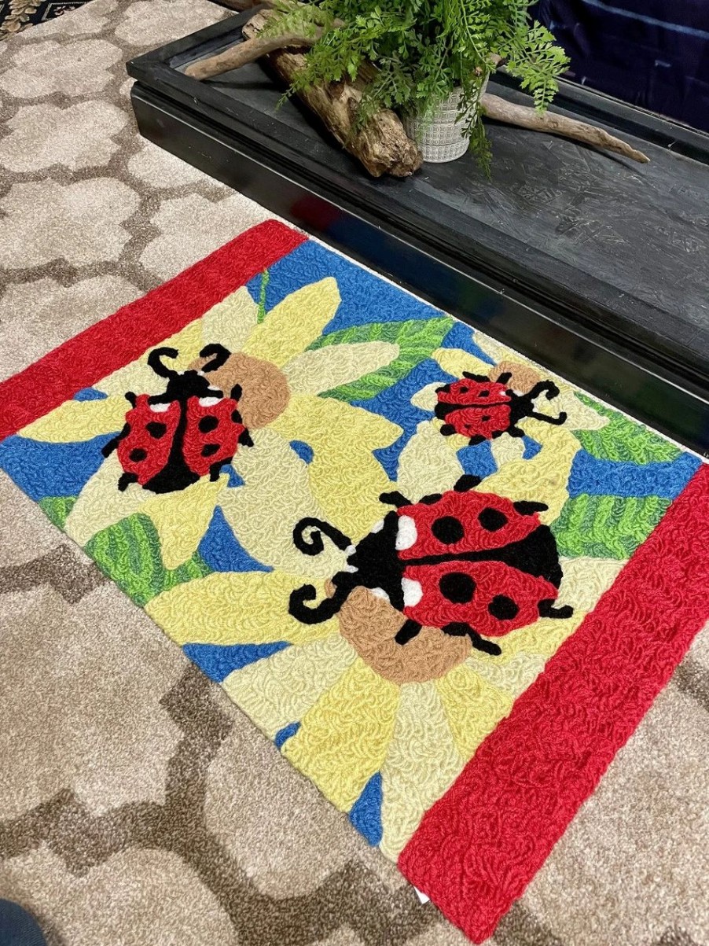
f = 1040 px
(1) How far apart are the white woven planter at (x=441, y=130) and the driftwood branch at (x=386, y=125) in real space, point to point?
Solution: Best guess: 0.12 meters.
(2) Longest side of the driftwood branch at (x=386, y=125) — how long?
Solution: Best guess, 0.85 meters.
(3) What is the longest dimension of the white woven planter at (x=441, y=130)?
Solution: It's 0.17 meters long.
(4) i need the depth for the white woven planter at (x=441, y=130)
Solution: About 1.86 meters.
